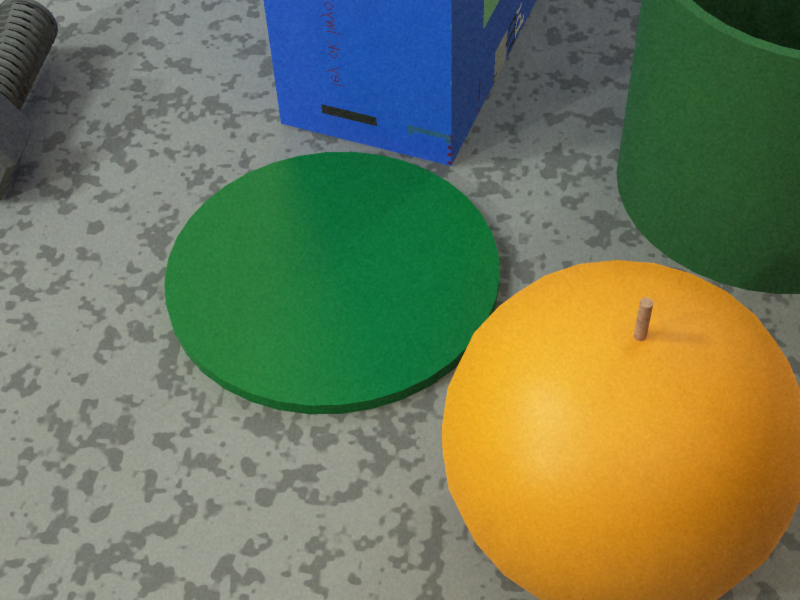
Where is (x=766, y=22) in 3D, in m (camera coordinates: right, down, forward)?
(0.109, -0.083, 0.364)

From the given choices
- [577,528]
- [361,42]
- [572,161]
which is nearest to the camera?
[577,528]

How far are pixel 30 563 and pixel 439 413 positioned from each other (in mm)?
105

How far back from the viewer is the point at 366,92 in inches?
14.07

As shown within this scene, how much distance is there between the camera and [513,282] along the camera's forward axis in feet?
1.109

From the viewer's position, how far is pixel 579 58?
0.398m

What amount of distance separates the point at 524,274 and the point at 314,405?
2.85 inches

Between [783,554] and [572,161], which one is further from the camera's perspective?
[572,161]

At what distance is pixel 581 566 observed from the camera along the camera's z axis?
0.234 metres

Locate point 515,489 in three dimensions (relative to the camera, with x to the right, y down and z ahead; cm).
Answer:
(2.2, 3.6, 23.5)

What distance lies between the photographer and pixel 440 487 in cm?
29.7

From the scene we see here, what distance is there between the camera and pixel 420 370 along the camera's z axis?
31.5 centimetres

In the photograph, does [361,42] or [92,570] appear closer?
[92,570]

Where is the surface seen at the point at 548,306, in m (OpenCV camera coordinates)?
(0.030, 0.001, 0.247)

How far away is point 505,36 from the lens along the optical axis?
1.273 feet

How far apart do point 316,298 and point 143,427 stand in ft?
0.189

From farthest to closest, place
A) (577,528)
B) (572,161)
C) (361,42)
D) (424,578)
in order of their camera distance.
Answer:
(572,161) → (361,42) → (424,578) → (577,528)

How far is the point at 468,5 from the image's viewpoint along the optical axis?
0.337 metres

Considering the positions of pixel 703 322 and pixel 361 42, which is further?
pixel 361 42

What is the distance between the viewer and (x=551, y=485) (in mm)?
230

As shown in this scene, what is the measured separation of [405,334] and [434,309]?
0.037 ft

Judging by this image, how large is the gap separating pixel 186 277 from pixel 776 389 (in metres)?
0.167

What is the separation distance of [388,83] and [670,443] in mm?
163
